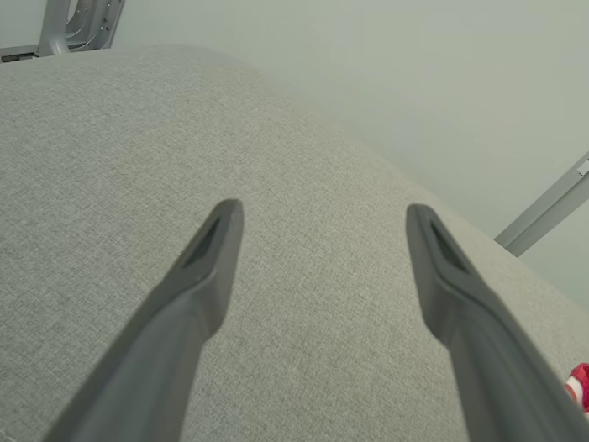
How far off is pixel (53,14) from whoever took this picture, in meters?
about 0.710 m
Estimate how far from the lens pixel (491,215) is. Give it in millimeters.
about 786 mm
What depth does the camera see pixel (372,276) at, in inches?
about 12.5 in
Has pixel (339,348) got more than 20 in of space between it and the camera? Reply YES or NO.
NO
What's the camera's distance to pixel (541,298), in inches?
about 17.3 in
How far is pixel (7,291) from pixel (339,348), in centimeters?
about 17.7 cm
